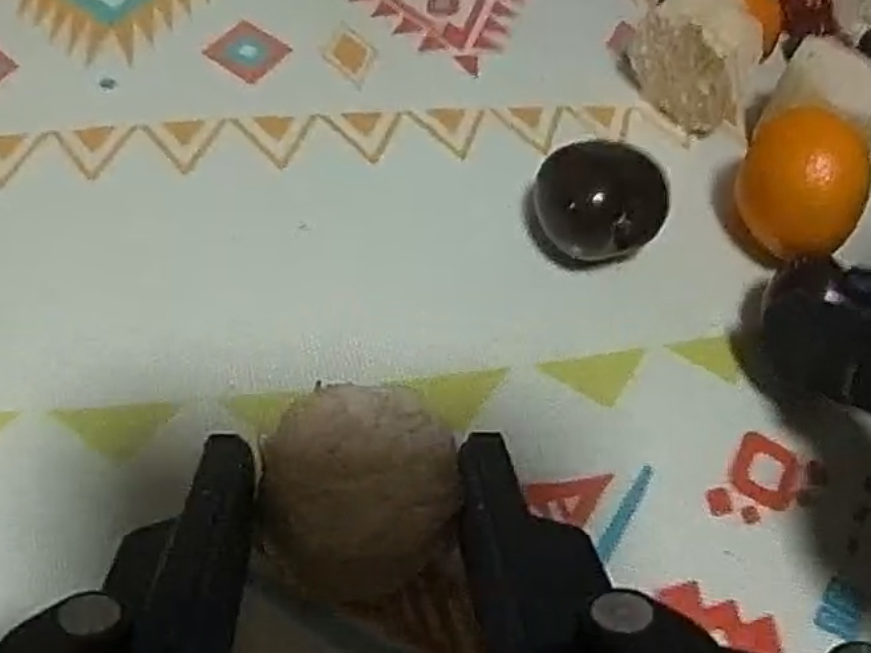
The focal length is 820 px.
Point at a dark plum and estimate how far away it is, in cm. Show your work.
Location: (599, 202)
Edges: (597, 140), (597, 267)
Size in the image = 267 - 140 = 127 px
Real size: about 2.6 cm
Depth = focal length * real size / size in the image = 820 * 2.6 / 127 = 16.8 cm
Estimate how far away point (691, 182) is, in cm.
19.2
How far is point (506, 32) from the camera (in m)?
0.219
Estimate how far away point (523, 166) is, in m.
0.187
